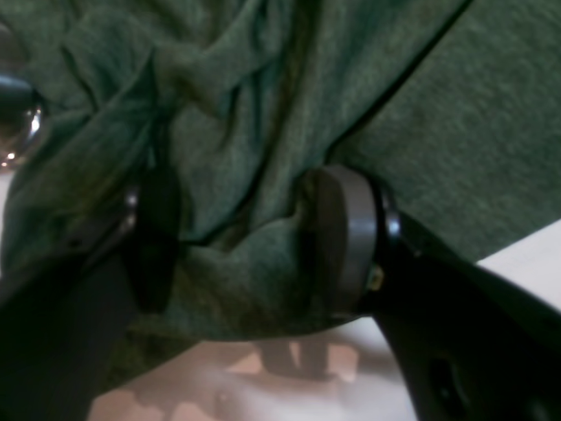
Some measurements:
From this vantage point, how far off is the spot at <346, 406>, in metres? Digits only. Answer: 0.137
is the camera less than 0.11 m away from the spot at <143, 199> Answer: yes
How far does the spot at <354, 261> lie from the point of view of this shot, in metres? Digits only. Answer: 0.083
